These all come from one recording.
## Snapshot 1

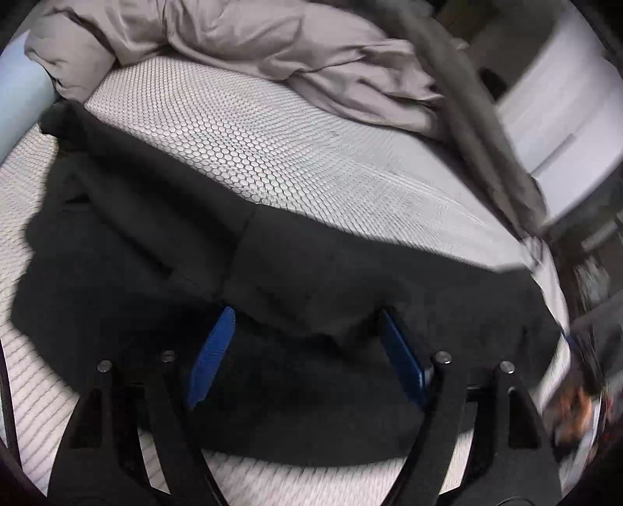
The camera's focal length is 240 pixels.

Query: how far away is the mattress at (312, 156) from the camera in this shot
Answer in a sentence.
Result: Along the camera's viewing axis, the mattress at (312, 156) is 14.0 in out.
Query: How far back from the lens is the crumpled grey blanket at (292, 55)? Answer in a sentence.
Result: In camera coordinates, the crumpled grey blanket at (292, 55) has a depth of 14.7 in.
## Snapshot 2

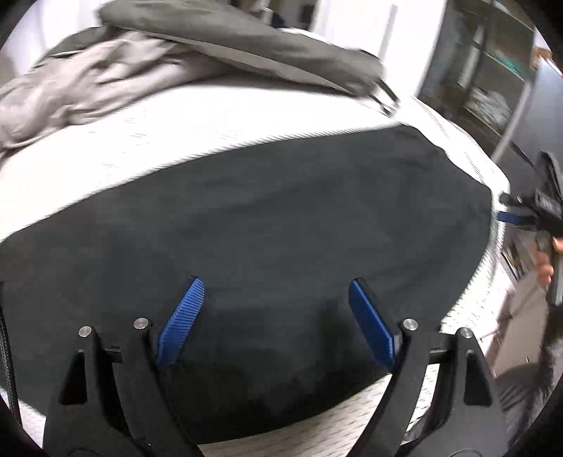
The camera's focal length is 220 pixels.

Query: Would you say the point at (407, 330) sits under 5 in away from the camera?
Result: yes
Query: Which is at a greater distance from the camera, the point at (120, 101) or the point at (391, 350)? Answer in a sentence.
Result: Of the point at (120, 101) and the point at (391, 350), the one farther from the camera is the point at (120, 101).
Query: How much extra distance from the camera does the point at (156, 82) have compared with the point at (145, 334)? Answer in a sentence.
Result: Taking the point at (145, 334) as the reference, the point at (156, 82) is farther away by 13.9 in.
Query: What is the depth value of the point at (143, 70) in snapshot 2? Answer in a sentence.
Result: The z-distance from the camera to the point at (143, 70) in snapshot 2 is 15.3 in.
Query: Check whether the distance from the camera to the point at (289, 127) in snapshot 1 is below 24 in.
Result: yes
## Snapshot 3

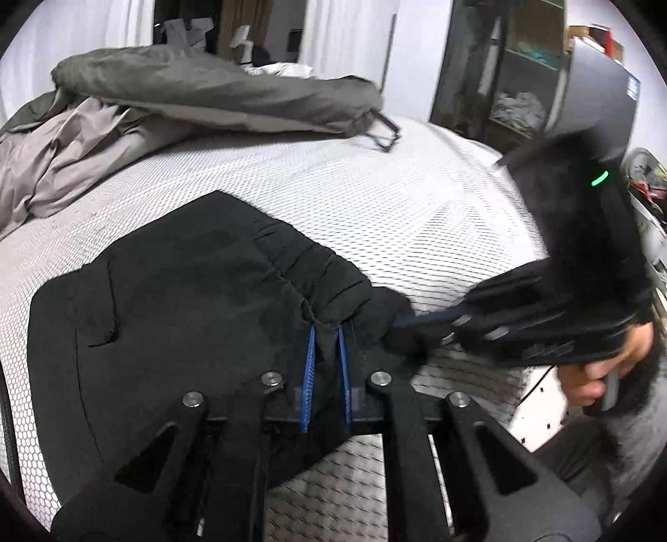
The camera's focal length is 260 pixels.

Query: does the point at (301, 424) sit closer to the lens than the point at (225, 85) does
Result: yes
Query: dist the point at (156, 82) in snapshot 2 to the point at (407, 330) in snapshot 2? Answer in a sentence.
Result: The real-world distance between the point at (156, 82) in snapshot 2 and the point at (407, 330) in snapshot 2 is approximately 26.4 in.
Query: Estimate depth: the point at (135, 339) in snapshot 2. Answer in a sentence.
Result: The camera sees the point at (135, 339) in snapshot 2 at a depth of 2.5 in.
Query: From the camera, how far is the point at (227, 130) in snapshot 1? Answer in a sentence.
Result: The camera's distance to the point at (227, 130) in snapshot 1 comes out to 11.8 in.
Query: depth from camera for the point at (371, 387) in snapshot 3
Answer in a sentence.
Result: The z-distance from the camera to the point at (371, 387) in snapshot 3 is 3.1 in.
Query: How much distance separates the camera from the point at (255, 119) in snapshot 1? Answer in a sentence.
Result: The camera is separated from the point at (255, 119) in snapshot 1 by 13.4 in.
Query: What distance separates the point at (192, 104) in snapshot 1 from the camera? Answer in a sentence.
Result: The range from the camera to the point at (192, 104) in snapshot 1 is 11.8 in.
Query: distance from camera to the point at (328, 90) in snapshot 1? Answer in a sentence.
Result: The point at (328, 90) in snapshot 1 lies at roughly 16.8 in from the camera.
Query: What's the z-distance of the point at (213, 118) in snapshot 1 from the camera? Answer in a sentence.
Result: The distance from the camera to the point at (213, 118) in snapshot 1 is 11.9 in.
